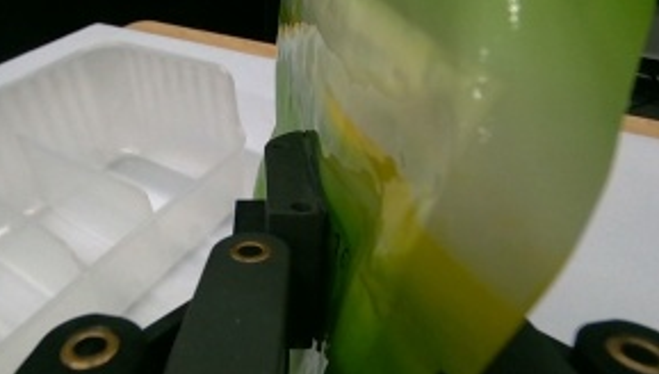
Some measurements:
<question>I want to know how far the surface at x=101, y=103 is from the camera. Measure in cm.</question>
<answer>Roughly 35.8 centimeters from the viewpoint.</answer>
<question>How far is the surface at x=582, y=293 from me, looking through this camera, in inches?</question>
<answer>I'd estimate 11.4 inches.</answer>
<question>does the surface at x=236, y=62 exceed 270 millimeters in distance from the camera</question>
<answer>yes</answer>
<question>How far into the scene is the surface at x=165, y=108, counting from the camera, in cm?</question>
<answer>Around 35.9 centimeters.</answer>
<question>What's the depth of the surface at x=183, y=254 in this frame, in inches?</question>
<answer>The depth is 11.8 inches.</answer>
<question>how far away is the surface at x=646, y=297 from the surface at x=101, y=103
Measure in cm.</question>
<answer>Around 36.9 centimeters, point to point.</answer>
